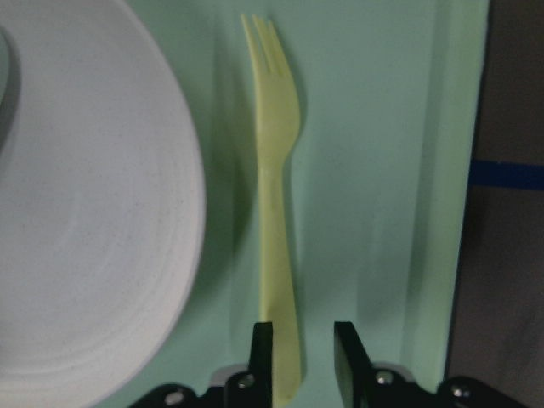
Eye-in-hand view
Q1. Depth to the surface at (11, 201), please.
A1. About 6.9 in

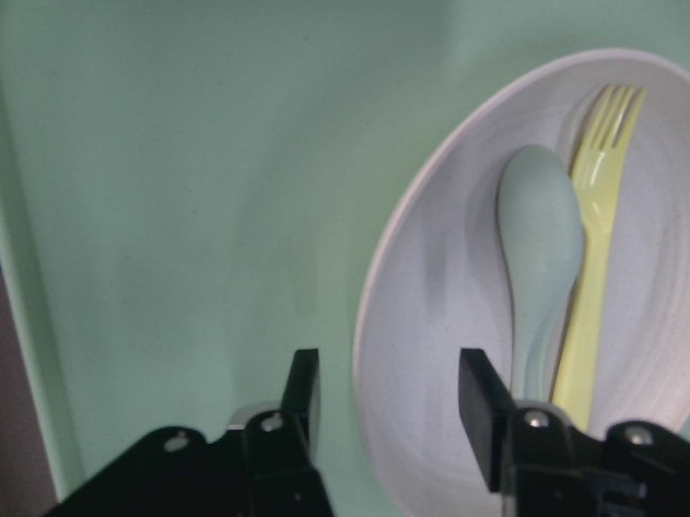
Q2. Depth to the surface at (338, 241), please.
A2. About 7.2 in

